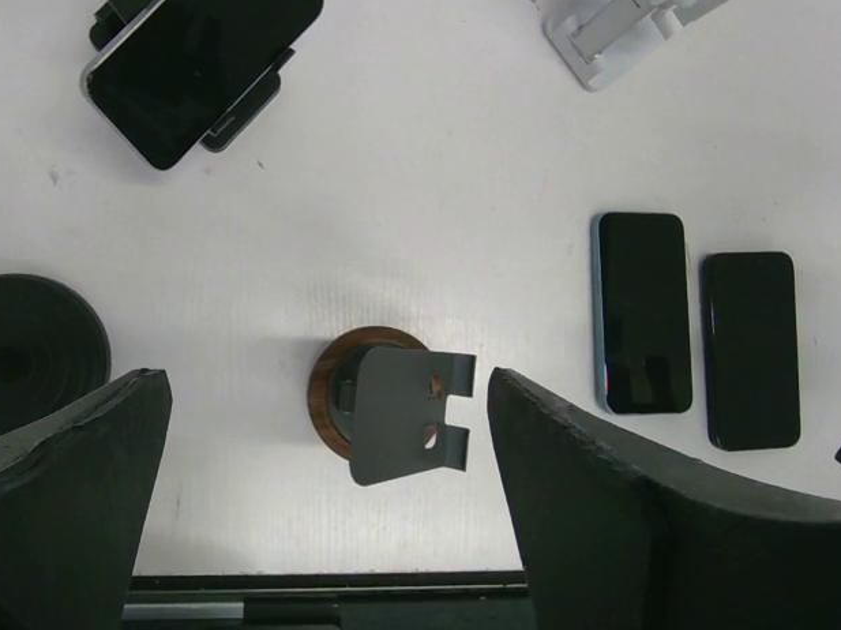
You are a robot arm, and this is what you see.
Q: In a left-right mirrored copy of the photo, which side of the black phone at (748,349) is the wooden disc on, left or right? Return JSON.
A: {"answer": "right"}
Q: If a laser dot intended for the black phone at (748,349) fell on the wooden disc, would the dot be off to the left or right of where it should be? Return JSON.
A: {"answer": "left"}
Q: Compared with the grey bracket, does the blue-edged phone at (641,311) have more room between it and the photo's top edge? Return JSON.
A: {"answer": "no"}
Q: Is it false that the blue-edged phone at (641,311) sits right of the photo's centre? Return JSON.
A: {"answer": "no"}
